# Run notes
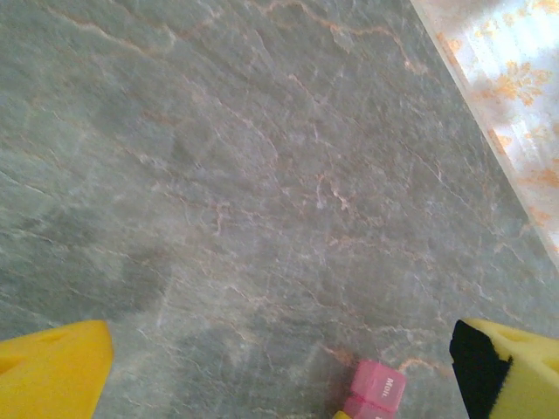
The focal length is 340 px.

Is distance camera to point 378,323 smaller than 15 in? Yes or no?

Yes

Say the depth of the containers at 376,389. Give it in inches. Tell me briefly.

Maybe 10.4 in.

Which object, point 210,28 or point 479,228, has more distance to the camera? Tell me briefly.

The more distant is point 479,228.

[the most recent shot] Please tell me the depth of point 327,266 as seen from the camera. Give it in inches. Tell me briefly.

Looks like 10.7 in.

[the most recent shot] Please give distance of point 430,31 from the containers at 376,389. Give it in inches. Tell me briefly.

It comes to 14.0 in.

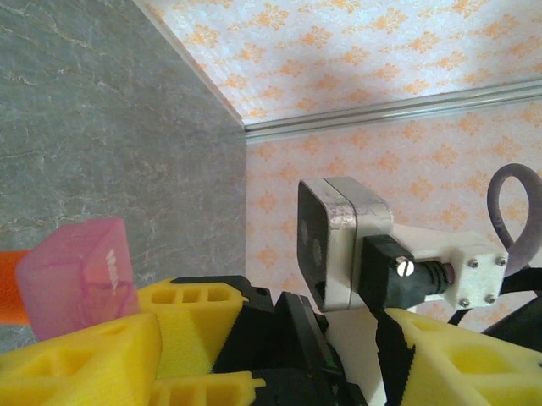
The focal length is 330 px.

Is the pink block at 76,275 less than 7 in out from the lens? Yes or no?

Yes

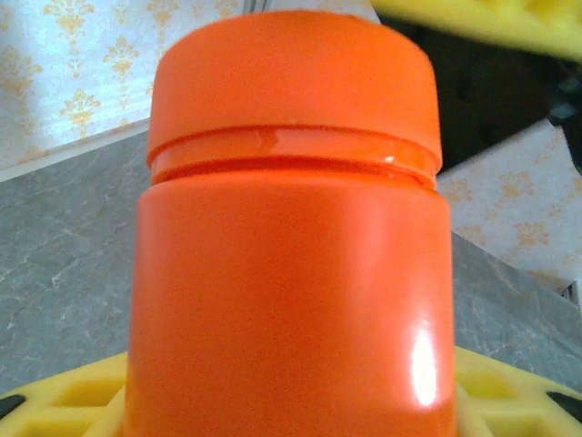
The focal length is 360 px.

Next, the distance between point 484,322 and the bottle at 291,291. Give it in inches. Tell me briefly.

Just about 20.3 in.

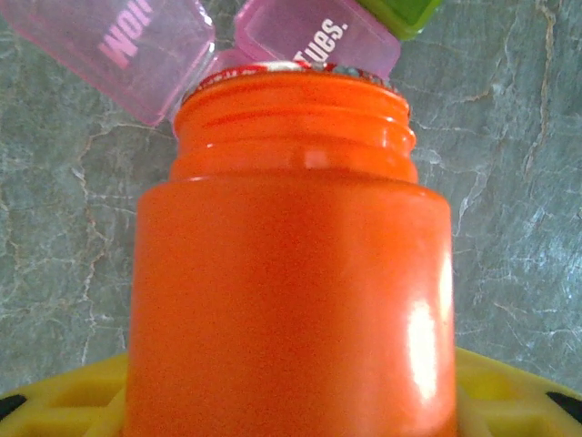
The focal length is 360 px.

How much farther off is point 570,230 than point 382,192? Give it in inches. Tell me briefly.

The gap is 3.6 in.

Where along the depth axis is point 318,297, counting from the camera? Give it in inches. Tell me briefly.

Approximately 1.9 in.

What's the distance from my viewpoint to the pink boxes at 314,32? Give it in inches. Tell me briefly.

Roughly 3.5 in.

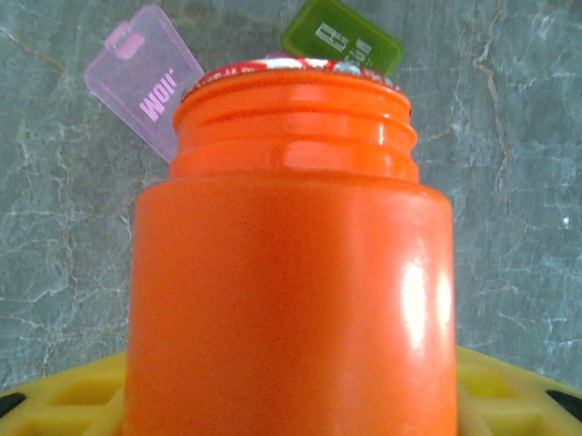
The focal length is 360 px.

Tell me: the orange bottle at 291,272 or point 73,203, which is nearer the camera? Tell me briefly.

The orange bottle at 291,272.

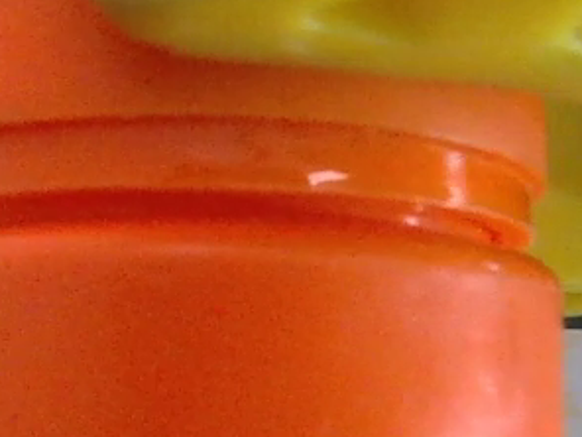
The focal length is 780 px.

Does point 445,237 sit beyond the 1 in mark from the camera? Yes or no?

Yes

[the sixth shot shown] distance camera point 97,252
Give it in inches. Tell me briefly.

1.9 in.

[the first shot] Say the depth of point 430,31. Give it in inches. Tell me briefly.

Maybe 14.3 in.

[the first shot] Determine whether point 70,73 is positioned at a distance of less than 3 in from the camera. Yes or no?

No

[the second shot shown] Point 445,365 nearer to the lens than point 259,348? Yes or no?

Yes

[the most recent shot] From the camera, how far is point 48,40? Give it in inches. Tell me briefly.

Looks like 2.0 in.

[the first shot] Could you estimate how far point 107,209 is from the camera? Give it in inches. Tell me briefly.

About 7.6 in from the camera.

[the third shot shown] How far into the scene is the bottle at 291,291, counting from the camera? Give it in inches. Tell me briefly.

It's roughly 1.9 in from the lens.

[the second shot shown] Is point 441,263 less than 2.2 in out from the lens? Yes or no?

No

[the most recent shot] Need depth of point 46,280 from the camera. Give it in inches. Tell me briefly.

It's 1.8 in away.

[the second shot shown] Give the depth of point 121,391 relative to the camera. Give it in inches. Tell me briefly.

It's roughly 2.7 in from the lens.

